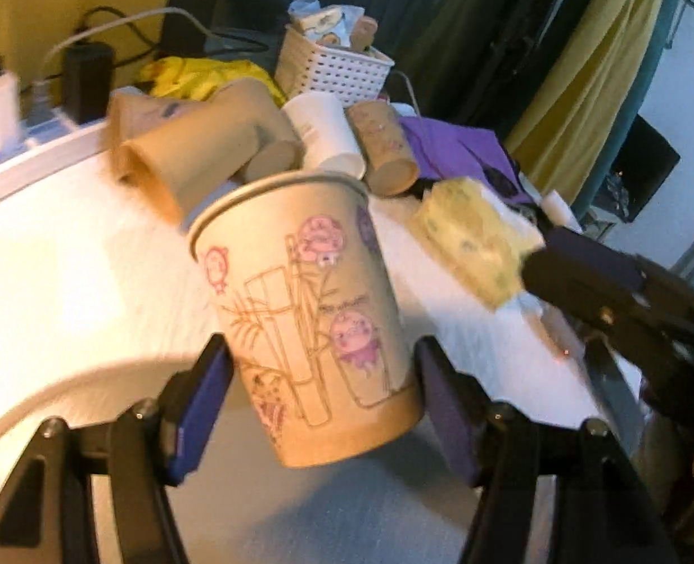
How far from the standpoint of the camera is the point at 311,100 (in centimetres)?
28.2

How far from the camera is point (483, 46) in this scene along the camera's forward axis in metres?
0.740

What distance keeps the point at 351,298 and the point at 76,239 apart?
19.9cm

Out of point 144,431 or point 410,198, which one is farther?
point 410,198

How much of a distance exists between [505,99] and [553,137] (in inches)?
6.77

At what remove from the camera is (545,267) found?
0.391 feet

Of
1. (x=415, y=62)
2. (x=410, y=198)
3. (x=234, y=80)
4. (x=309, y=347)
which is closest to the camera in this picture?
(x=309, y=347)

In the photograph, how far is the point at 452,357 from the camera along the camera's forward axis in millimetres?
241

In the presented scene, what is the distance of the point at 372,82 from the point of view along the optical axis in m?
0.318

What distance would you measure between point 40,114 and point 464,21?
97.8 cm

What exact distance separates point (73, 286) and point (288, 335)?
6.29 inches

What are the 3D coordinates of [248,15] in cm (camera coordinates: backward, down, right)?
(-33.2, -34.3, -12.1)

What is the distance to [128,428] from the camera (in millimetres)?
61

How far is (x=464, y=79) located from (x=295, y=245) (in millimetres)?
981

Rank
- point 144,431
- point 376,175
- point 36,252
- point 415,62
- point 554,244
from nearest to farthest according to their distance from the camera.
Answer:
point 144,431 → point 554,244 → point 36,252 → point 376,175 → point 415,62

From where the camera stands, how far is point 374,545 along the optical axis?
0.138 m

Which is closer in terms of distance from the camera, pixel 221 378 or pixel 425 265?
pixel 221 378

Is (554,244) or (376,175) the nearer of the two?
(554,244)

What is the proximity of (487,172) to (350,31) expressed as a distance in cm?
24.9

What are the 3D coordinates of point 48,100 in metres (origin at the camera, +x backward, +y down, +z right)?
(-0.179, -0.151, -0.254)

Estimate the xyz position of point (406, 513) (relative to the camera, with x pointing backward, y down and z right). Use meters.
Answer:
(-0.154, 0.126, 0.035)

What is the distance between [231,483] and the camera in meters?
0.135

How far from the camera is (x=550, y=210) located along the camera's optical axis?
382 mm
